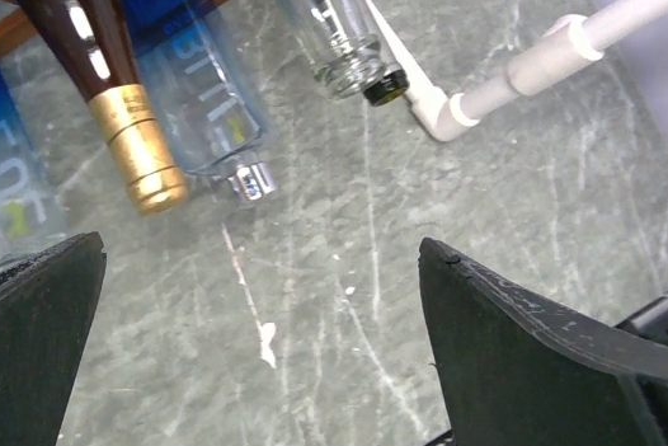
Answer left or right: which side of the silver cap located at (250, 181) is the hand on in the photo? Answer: right
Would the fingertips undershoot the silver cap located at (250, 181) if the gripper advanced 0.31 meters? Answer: No
